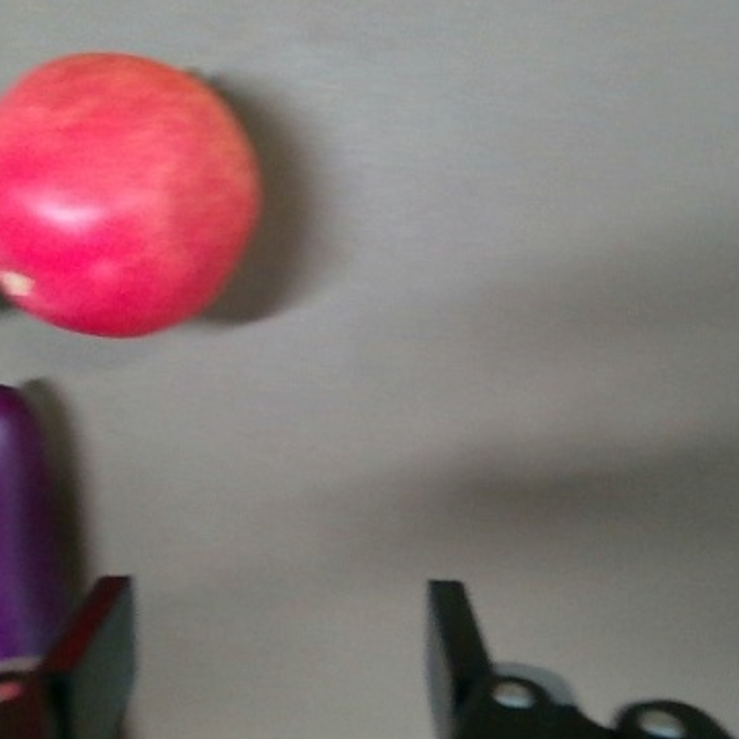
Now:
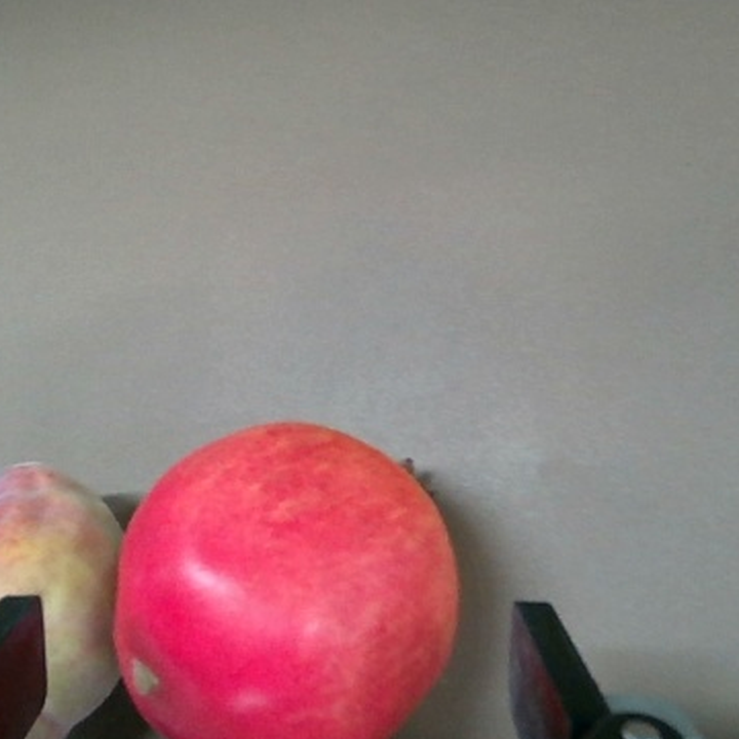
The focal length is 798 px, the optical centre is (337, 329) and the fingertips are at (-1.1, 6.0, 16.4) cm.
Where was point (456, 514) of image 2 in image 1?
[249, 105]
